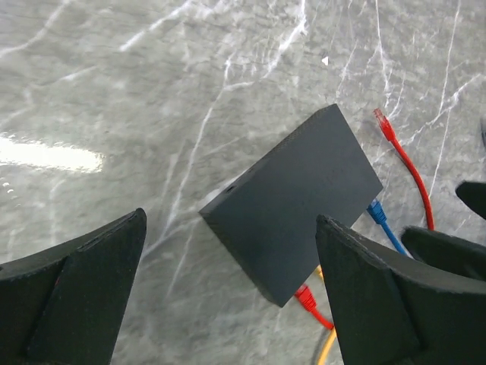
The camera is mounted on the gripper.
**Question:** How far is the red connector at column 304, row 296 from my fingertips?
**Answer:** 14.9 centimeters.

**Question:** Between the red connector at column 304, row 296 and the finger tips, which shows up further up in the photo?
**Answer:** The finger tips.

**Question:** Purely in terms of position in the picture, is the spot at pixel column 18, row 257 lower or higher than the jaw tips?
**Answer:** Lower.

